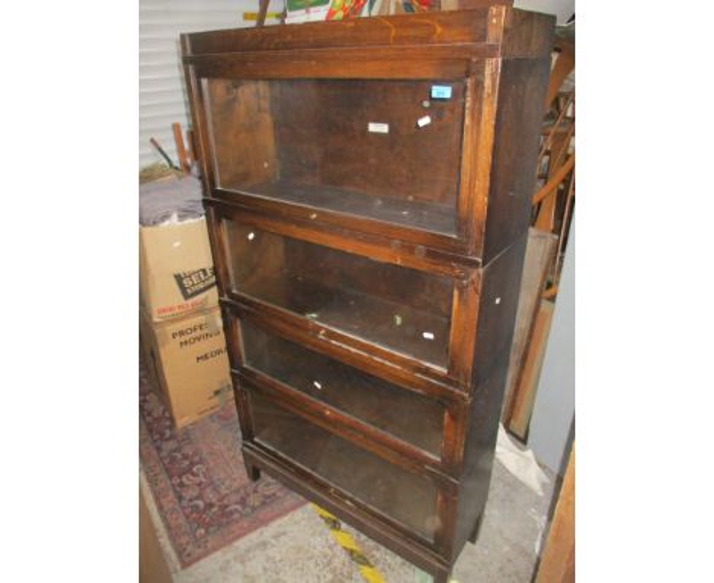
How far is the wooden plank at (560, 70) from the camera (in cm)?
166.2
